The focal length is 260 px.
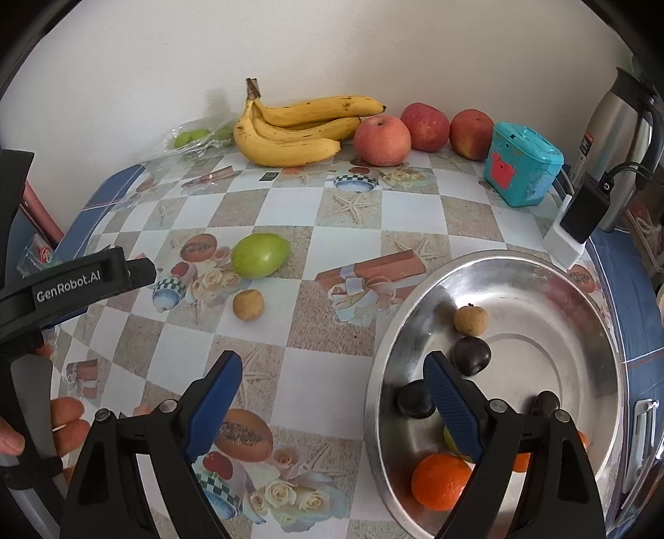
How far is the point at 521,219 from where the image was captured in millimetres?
233

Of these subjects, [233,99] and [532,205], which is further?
[233,99]

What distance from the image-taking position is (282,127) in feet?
1.094

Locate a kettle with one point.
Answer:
[618,137]

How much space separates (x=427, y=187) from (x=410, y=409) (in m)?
0.238

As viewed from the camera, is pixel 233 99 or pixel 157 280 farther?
pixel 233 99

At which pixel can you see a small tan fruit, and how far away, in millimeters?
[248, 305], 192 millimeters

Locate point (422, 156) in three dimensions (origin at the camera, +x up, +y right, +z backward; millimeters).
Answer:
(181, 129, -308)

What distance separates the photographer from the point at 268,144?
0.302 meters

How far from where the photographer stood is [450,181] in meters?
0.271

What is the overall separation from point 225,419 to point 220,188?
0.290 meters

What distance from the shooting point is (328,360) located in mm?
181

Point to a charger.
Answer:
[581,216]

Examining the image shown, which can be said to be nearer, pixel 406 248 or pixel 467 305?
pixel 467 305

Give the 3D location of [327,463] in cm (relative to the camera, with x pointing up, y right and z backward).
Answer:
(-12.1, -0.2, -14.1)

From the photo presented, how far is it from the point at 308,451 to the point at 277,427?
28 millimetres

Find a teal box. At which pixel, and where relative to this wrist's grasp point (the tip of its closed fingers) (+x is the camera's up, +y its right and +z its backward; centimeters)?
(521,164), offset (16.8, 20.7, -6.7)

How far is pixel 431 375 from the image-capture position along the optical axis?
0.330 feet

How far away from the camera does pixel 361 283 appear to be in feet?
0.695

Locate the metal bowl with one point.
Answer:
[581, 328]

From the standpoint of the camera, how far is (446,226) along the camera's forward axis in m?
0.233

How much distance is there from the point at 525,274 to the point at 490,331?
0.198 feet
